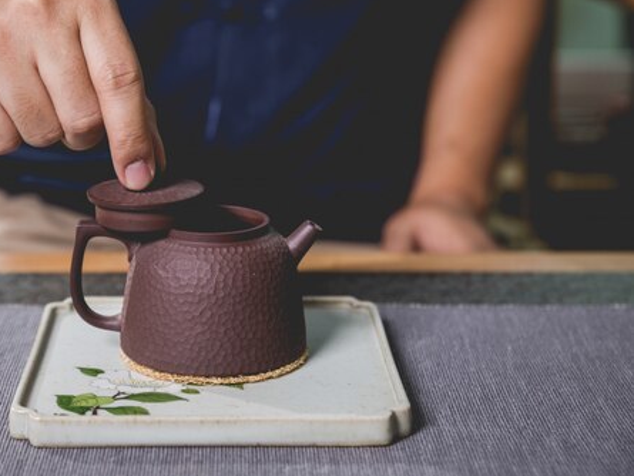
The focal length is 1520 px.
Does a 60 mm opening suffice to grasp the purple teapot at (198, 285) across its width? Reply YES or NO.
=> NO
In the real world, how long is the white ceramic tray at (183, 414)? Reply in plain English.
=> 153 mm.
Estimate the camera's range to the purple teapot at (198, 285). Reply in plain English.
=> That's 608 mm.
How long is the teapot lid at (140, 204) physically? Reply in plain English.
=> That's around 44 mm.
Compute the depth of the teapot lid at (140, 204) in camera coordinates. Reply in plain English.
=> Estimated at 604 mm.
